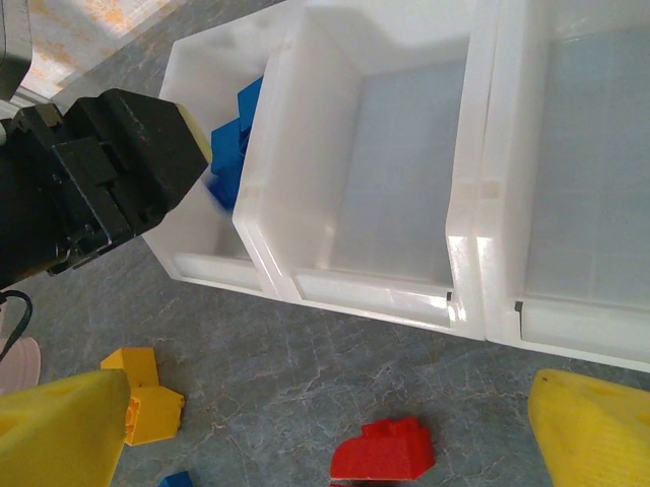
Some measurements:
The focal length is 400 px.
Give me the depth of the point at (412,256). approximately 241 millimetres
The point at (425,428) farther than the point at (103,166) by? approximately 48 millimetres
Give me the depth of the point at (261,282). approximately 249 millimetres
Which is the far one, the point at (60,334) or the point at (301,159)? the point at (60,334)
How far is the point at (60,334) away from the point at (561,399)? approximately 527 millimetres
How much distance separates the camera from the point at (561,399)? approximately 82 millimetres
